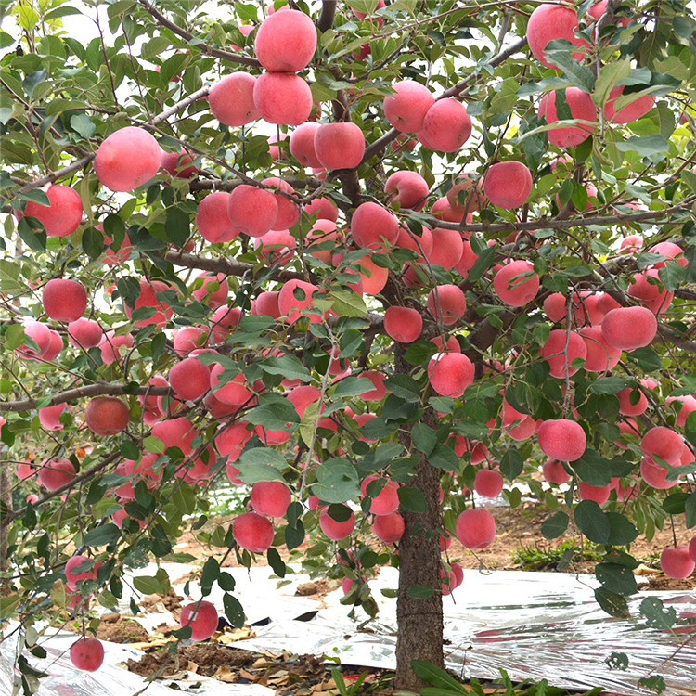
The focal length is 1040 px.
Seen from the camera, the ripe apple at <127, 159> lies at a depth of 5 feet.
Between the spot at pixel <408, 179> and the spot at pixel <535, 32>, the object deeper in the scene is the spot at pixel <408, 179>.
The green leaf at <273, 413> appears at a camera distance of 5 feet.
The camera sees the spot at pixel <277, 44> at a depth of 5 feet.
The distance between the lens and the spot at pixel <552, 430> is 6 feet.
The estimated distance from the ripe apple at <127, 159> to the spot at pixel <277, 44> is 1 foot.
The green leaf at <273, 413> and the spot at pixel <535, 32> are 2 feet apart.
